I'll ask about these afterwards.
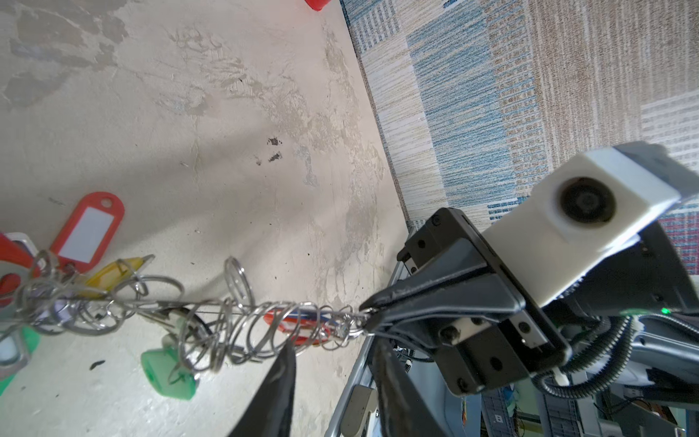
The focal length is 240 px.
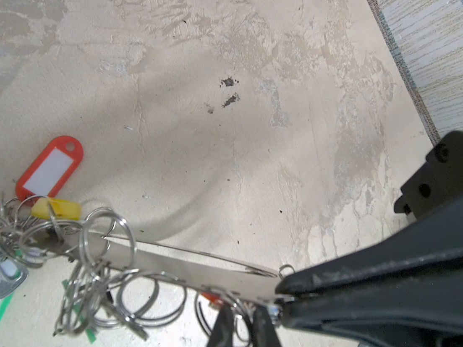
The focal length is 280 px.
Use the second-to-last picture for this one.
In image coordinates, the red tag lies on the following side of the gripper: left.
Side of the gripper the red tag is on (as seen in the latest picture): left
